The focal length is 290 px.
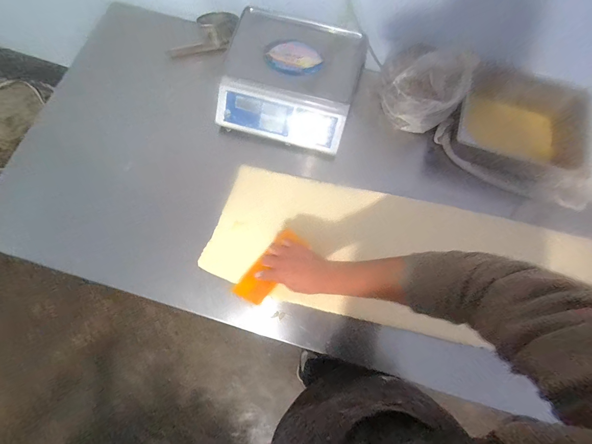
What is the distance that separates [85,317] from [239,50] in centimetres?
144.7

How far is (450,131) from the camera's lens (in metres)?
0.805

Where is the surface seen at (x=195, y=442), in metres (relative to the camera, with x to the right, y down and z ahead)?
(-0.459, 1.009, 1.343)

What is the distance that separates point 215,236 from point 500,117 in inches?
36.80

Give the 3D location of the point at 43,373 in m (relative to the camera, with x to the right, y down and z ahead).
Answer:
(-1.197, 0.718, 1.391)

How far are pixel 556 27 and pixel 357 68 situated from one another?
1.366ft

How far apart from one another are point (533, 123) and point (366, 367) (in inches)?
32.86

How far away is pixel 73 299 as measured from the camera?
4.763ft

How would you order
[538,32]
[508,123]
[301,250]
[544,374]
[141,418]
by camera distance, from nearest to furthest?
[544,374]
[301,250]
[538,32]
[508,123]
[141,418]

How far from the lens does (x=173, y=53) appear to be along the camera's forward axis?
0.882 meters

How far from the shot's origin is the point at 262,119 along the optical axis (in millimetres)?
773

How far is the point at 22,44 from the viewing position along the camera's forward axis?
1635 millimetres

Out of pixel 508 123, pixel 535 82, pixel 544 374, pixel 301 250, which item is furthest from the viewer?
pixel 508 123

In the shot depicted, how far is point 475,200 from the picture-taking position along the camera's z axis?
2.740 feet

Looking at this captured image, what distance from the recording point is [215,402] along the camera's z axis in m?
1.387

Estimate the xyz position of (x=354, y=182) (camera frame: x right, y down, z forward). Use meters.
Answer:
(0.189, -0.126, 0.947)

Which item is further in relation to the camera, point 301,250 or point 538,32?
point 538,32

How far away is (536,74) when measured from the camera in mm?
753

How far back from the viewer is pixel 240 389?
4.544 feet

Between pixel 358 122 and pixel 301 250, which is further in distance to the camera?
pixel 358 122

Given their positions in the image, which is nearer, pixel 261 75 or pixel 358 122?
pixel 261 75

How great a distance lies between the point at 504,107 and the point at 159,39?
105.3 centimetres

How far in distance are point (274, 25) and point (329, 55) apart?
0.163 metres
